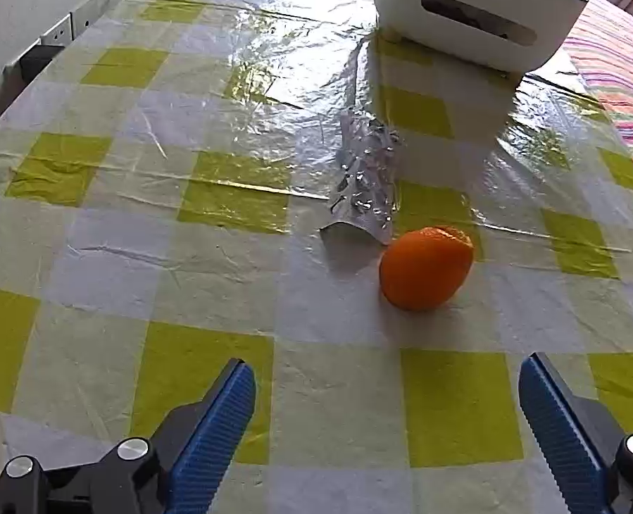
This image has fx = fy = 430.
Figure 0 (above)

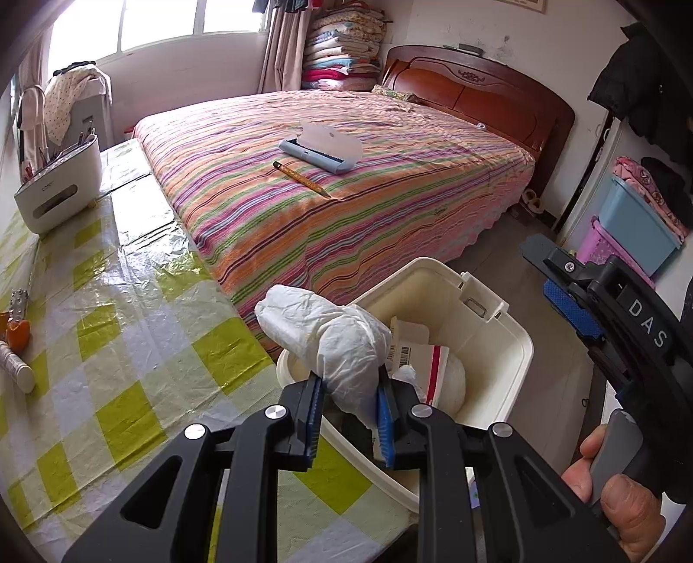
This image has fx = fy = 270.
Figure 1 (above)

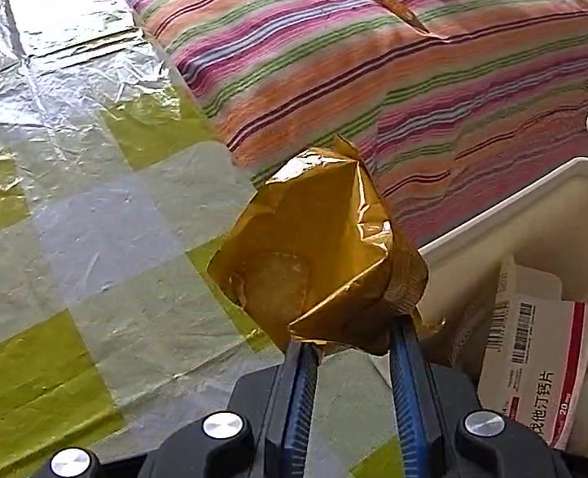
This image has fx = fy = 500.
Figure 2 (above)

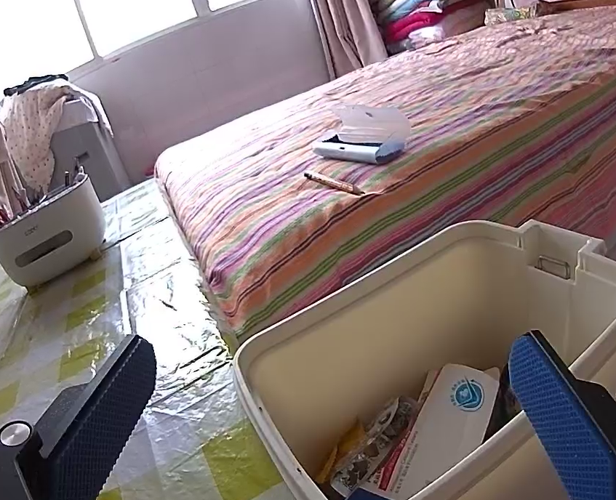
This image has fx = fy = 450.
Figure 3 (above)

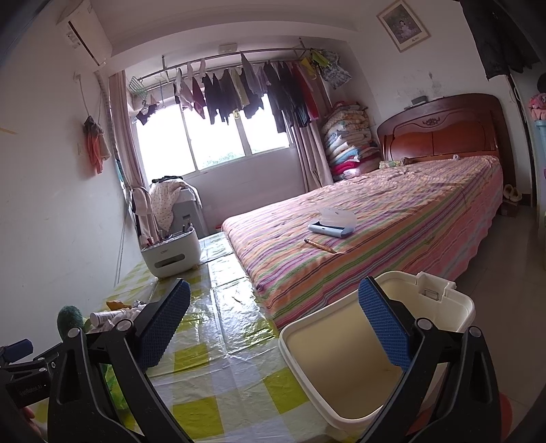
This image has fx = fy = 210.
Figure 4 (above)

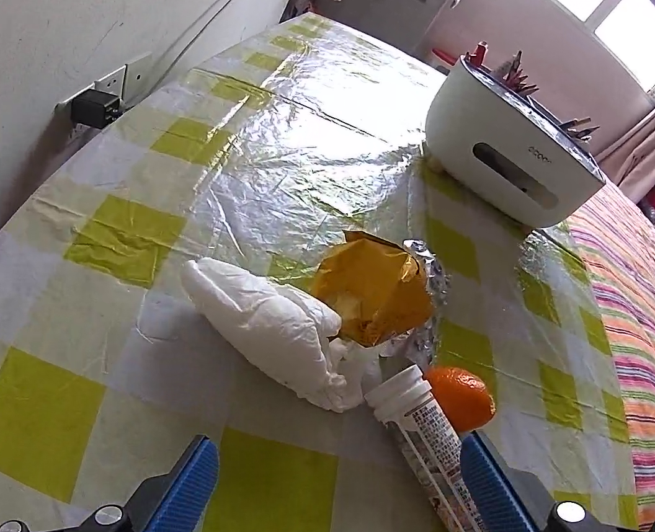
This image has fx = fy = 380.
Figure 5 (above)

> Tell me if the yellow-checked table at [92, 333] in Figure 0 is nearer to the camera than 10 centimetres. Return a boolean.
false
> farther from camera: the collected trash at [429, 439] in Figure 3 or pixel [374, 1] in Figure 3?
pixel [374, 1] in Figure 3
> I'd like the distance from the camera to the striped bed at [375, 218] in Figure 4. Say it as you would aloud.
fifty-seven centimetres
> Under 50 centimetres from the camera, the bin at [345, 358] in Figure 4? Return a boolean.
true
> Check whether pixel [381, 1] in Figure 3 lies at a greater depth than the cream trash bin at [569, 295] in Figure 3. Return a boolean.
true
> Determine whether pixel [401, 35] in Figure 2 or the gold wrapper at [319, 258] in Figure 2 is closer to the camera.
the gold wrapper at [319, 258] in Figure 2
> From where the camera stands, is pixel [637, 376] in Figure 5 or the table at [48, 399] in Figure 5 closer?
the table at [48, 399] in Figure 5
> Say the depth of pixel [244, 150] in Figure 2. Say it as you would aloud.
thirty centimetres
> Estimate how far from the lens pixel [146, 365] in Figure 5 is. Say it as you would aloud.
sixteen centimetres
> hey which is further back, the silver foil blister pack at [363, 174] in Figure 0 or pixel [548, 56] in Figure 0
pixel [548, 56] in Figure 0
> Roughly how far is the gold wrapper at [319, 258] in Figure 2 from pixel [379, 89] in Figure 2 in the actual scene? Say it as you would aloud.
twenty-four centimetres
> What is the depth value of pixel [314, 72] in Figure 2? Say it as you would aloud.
thirty-two centimetres
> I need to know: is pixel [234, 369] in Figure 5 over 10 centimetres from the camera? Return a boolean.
true
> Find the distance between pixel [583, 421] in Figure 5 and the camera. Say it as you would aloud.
twenty-six centimetres
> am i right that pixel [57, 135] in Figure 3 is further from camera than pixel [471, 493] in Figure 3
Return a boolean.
true
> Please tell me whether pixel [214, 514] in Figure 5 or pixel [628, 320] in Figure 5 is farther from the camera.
pixel [628, 320] in Figure 5
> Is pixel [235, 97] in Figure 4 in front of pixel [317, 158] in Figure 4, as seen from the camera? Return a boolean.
true
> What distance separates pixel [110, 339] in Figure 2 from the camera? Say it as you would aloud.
nineteen centimetres
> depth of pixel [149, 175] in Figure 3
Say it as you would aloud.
two hundred seventy-four centimetres
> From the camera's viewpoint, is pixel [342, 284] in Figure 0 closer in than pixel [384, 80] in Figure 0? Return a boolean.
true
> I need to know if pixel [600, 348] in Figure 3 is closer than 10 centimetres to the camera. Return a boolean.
false
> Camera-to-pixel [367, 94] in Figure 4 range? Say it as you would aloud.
two hundred twenty-three centimetres
